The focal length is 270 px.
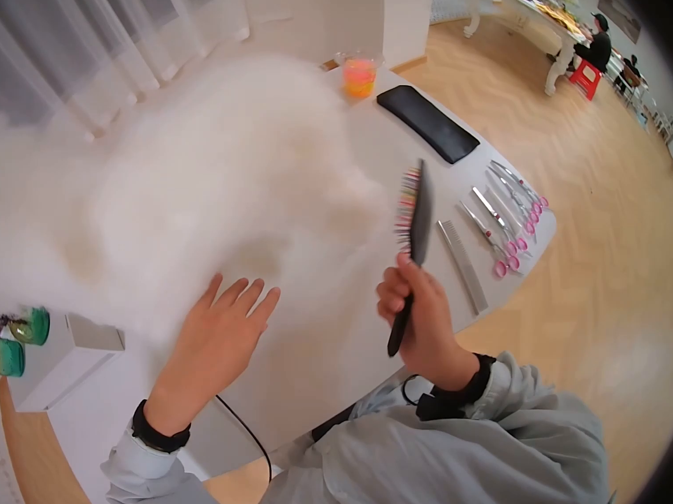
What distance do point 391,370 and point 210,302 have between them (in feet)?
0.833

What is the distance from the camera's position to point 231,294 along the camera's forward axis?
27.9cm

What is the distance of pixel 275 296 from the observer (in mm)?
304

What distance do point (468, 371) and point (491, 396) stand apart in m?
0.057

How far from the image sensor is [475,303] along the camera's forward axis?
0.367m

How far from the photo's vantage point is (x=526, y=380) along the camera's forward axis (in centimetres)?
25.2

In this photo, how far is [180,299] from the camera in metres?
0.225

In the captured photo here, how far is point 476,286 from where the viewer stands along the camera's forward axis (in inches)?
14.78

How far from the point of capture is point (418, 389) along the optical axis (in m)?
0.359

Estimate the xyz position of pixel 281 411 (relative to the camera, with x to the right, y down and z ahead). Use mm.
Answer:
(-68, 219, 319)

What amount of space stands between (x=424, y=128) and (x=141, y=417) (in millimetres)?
610

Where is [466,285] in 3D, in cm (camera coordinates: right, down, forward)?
(19.8, 4.9, 37.6)

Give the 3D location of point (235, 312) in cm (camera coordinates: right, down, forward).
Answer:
(-9.8, 6.0, 24.9)

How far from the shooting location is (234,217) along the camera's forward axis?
0.214m

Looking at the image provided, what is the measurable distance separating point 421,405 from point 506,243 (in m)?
0.296

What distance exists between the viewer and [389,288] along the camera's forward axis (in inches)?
10.79

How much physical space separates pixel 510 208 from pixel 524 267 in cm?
10.8
